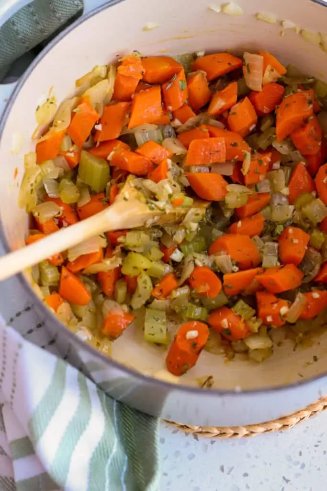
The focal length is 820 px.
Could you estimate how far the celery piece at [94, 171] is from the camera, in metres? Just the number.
0.417

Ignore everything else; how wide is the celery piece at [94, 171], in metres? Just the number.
0.016

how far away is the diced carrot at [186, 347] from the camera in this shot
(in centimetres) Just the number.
39.5

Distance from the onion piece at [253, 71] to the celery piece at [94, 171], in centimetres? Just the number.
9.9

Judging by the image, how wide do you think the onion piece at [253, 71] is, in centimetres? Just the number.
1.0

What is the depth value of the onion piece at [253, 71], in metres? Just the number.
0.429

